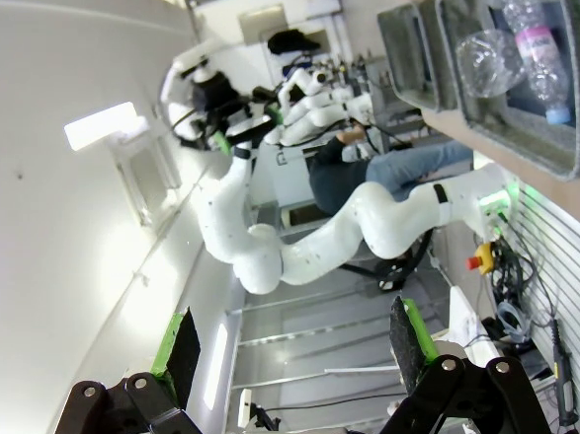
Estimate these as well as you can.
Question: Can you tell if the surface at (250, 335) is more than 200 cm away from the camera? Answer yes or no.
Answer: Yes

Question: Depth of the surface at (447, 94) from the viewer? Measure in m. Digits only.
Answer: 0.590

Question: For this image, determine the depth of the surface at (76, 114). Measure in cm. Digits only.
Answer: 214.6

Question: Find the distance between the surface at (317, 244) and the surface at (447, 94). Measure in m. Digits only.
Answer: 0.470

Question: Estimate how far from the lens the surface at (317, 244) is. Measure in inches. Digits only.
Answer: 34.9

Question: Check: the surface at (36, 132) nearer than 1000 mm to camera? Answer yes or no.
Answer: No

